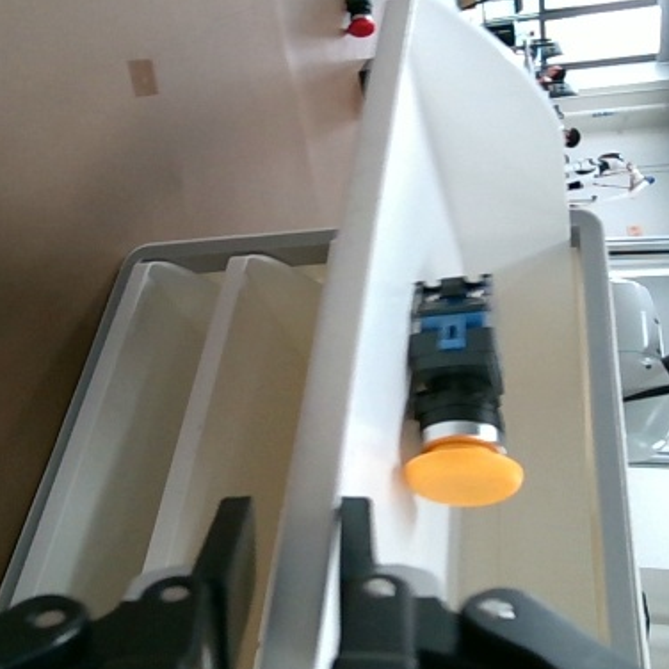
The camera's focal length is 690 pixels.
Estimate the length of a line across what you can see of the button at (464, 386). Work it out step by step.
True span ~ 8.8 cm
Opposite edges: (464, 276), (464, 506)
Span in the image = 506 - 276 = 230 px
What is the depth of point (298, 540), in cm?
15.3
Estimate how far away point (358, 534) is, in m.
0.141
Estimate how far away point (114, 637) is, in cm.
11.0
